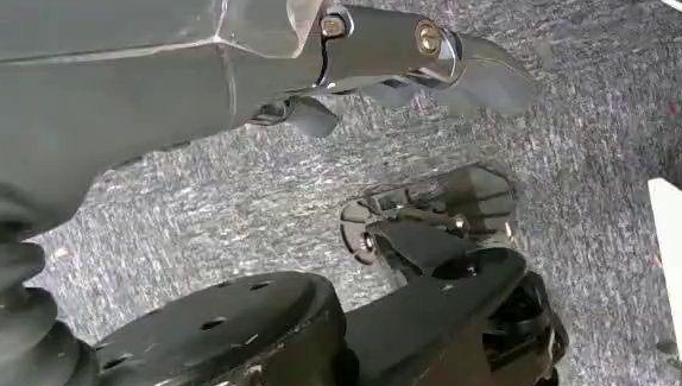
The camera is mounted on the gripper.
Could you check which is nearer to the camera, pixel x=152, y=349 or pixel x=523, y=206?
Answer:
pixel x=152, y=349
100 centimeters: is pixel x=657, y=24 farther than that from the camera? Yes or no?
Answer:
no
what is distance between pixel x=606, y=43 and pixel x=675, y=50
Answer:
7.7 centimeters
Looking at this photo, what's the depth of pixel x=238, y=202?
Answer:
80.9 centimeters
